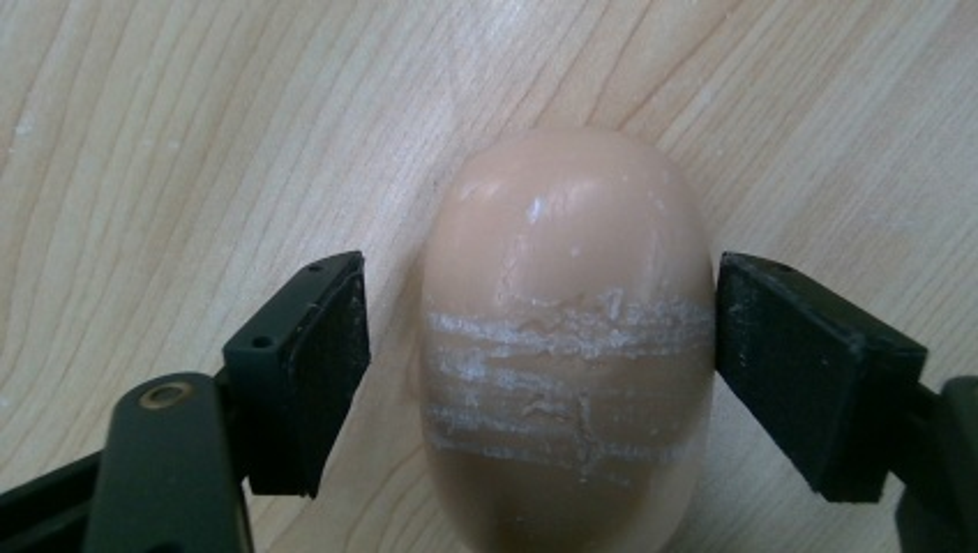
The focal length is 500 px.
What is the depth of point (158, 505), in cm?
4.9
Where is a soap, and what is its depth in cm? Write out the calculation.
Pixel: (566, 376)
Edge pixels: (420, 339), (713, 339)
Size in the image = 713 − 420 = 293 px
Real size ≈ 5.0 cm
Distance = focal length × real size ÷ size in the image = 500 × 5.0 ÷ 293 = 8.5 cm
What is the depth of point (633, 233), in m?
0.079
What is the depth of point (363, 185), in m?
0.118
